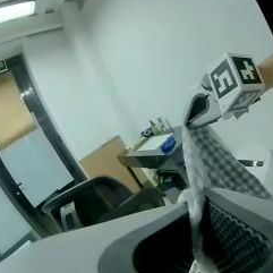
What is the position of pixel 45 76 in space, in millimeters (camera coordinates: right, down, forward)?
(-1190, -712, 2134)

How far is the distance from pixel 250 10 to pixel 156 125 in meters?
1.46

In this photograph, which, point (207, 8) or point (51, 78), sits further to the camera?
point (51, 78)

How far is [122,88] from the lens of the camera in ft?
7.03

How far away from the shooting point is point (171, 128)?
185.4 centimetres

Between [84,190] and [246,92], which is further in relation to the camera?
[84,190]

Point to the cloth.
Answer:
(210, 162)

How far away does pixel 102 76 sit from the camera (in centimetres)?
218.8

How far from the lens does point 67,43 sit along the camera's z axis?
7.390ft

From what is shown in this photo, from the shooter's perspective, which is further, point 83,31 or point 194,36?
point 83,31

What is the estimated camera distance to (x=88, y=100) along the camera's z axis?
2384 millimetres

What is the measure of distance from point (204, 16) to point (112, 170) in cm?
209.9

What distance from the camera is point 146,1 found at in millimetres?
1255

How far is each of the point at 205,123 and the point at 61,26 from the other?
2.65m

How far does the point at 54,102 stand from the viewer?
2.19m

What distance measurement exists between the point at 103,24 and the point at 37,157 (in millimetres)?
1878

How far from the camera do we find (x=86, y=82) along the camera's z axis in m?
2.37

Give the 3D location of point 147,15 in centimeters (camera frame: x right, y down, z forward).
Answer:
(3.9, -107.3, 132.5)
